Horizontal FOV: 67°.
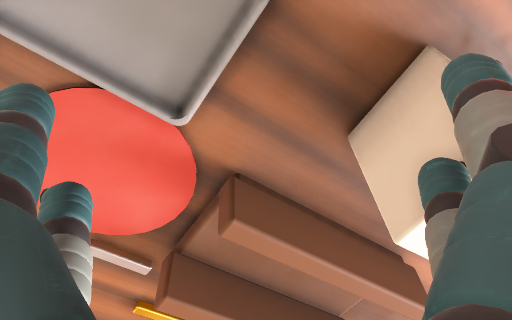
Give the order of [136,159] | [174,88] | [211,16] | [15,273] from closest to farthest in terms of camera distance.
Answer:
[15,273] < [211,16] < [174,88] < [136,159]

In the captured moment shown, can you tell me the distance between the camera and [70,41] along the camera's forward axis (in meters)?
0.198

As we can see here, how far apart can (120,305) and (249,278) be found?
0.396 feet

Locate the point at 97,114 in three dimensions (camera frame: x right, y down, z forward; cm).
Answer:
(-9.1, -2.6, 22.4)

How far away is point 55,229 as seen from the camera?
0.115 meters

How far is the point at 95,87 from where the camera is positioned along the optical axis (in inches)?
8.51

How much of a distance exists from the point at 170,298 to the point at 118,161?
0.093 meters

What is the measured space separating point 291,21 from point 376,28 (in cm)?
4.6

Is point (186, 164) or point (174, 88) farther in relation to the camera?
point (186, 164)

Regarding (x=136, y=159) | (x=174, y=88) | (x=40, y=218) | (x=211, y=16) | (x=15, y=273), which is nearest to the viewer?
(x=15, y=273)

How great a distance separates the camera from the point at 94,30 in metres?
0.195

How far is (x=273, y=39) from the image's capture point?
0.679ft

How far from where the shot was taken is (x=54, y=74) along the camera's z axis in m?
0.213

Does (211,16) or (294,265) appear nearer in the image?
(211,16)

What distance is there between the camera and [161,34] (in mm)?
198

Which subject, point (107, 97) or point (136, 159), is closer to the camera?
point (107, 97)

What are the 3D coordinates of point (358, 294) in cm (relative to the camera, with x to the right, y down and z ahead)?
(6.7, 8.7, 25.2)

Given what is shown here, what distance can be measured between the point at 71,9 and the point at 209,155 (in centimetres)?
11.0

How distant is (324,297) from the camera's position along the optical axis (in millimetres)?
320

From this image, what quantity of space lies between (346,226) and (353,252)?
0.105ft

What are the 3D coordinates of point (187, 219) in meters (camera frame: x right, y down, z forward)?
(-0.049, 0.043, 0.279)

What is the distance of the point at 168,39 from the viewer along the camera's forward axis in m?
0.200

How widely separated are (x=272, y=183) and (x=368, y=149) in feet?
0.239
